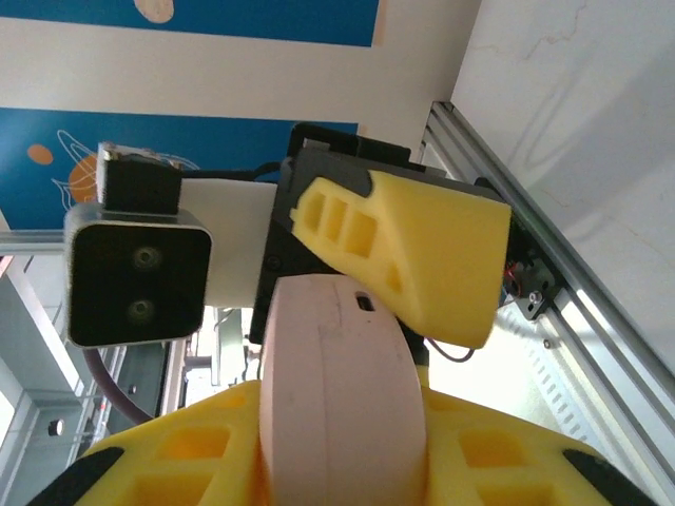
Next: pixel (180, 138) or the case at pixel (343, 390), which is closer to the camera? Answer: The case at pixel (343, 390), I think.
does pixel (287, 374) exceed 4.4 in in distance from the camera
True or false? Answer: false
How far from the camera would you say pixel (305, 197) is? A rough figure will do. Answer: The depth is 5 in.
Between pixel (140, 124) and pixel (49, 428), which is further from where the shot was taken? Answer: I think pixel (49, 428).
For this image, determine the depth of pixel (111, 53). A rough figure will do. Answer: Maybe 23 in.
